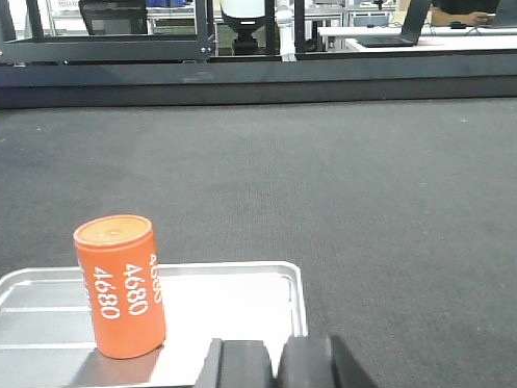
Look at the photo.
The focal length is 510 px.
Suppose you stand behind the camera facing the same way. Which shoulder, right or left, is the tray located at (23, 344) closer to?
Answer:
left
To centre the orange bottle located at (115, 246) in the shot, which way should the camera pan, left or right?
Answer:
left
